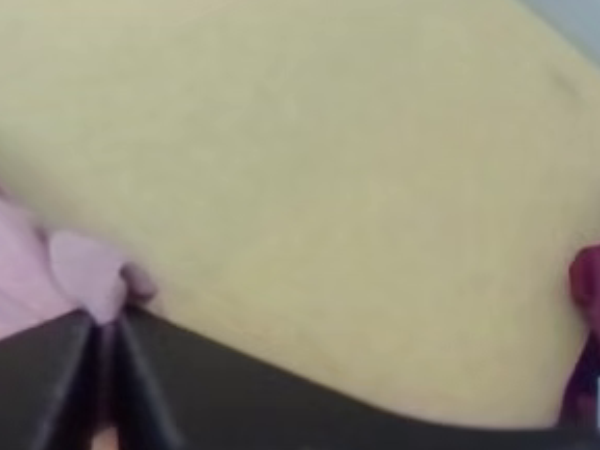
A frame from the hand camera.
Looking at this photo, what's the depth of the spot at pixel (x=270, y=137), in m? Just the number.
Answer: 0.386
camera to the spot at pixel (x=227, y=169) distance pls
In m, please. Just the number.
Answer: 0.372
What's the camera's distance to the spot at pixel (x=300, y=357), in m? Just the number.
Answer: 0.346
please estimate depth for the spot at pixel (x=268, y=142)
In m, please. Just the number.
Answer: 0.385
